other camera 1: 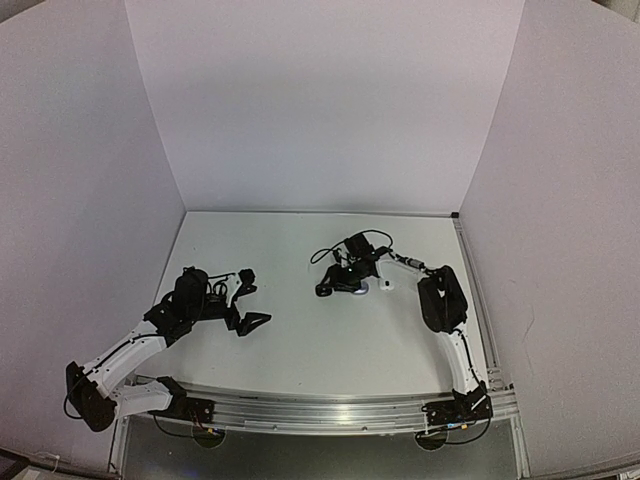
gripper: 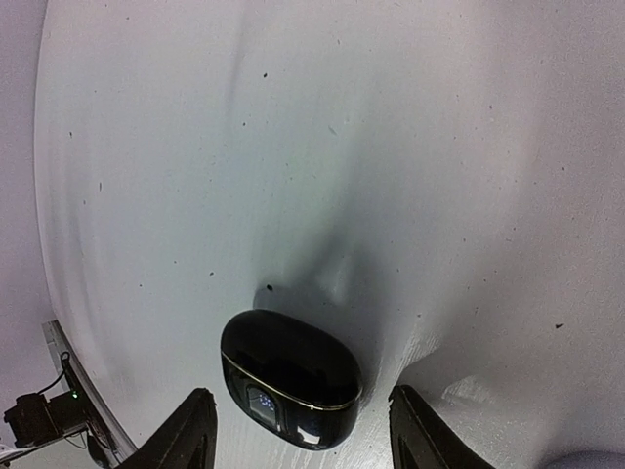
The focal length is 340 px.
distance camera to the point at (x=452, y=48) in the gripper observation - 6.7 cm
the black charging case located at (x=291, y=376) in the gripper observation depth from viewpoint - 9.6 cm
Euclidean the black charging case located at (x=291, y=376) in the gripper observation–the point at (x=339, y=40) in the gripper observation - 10.0 cm
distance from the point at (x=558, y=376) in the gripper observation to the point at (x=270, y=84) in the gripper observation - 12.2 cm
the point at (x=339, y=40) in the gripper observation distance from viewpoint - 8.5 cm
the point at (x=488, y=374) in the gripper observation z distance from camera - 7.7 cm
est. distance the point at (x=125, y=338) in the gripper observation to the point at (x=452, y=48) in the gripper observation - 28.6 cm
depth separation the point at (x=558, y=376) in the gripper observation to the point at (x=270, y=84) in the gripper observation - 3.9 cm
